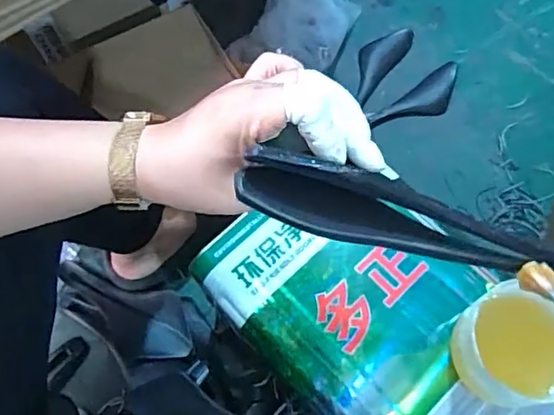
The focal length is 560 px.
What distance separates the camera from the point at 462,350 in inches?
17.95

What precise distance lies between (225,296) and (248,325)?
0.116 feet

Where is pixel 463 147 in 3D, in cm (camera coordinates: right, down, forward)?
(28.6, -9.1, 84.6)

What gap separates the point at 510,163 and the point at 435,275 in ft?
1.175

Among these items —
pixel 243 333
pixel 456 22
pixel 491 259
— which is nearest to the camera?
pixel 491 259

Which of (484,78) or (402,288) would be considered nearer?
(402,288)

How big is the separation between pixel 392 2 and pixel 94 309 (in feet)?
2.267

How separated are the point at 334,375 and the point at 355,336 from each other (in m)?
0.041

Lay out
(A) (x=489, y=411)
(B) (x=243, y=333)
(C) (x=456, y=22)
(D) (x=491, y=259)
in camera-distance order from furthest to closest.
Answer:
(C) (x=456, y=22) > (B) (x=243, y=333) > (A) (x=489, y=411) > (D) (x=491, y=259)

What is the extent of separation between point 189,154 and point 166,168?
0.018 metres

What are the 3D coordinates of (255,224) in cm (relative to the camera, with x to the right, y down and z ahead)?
(-2.2, 1.8, 57.6)

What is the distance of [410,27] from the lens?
0.923m

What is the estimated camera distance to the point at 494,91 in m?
0.877

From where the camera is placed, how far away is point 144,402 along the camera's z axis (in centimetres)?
68.7

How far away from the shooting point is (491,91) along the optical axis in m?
0.879

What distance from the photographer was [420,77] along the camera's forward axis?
889mm

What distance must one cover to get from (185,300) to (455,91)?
0.524 metres

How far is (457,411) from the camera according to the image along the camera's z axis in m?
0.508

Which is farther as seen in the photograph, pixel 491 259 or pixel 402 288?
pixel 402 288

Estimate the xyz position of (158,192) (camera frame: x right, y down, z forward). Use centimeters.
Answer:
(-6.9, -0.9, 33.0)

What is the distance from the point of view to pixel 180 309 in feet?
2.544

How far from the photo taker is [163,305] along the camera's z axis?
772 mm

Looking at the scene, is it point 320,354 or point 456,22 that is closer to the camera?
point 320,354
